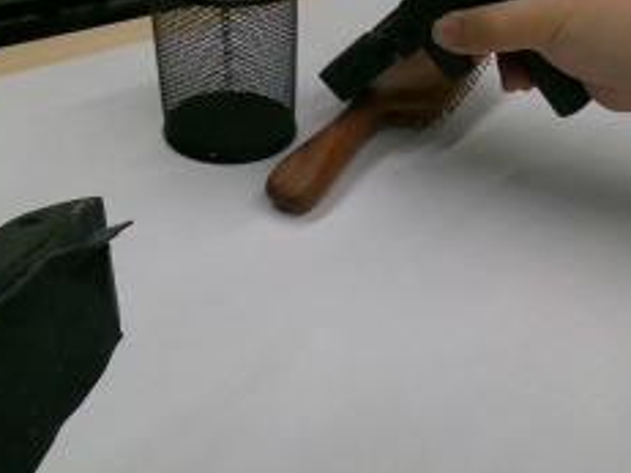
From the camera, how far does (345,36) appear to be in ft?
1.695

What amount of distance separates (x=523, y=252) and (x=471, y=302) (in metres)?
0.050

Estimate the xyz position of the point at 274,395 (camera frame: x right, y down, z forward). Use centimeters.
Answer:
(-1.5, 6.1, 23.1)

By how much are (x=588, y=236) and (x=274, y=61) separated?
198 millimetres

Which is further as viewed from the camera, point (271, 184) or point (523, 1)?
point (271, 184)

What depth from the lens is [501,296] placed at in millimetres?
277

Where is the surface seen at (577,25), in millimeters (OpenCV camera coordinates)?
(123, -99, 264)

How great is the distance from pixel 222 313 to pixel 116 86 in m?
0.236

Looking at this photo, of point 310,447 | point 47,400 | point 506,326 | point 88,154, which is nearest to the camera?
point 47,400

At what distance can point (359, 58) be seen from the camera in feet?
1.076

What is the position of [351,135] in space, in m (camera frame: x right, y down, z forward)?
(0.021, -0.059, 0.343)

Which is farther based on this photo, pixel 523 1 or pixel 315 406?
pixel 523 1

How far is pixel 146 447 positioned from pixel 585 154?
12.61 inches

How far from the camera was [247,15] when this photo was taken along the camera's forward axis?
29.8 centimetres

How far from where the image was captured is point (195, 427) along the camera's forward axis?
0.721 ft

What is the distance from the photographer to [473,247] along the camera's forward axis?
0.303 meters

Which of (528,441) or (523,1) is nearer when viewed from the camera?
(528,441)

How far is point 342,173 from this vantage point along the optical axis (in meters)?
0.351

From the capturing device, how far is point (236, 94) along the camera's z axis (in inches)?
12.85

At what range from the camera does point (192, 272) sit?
28.3cm

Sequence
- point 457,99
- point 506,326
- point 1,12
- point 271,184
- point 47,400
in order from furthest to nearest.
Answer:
point 1,12
point 457,99
point 271,184
point 506,326
point 47,400

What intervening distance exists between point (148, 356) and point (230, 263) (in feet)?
0.203

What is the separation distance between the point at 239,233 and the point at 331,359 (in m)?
0.092
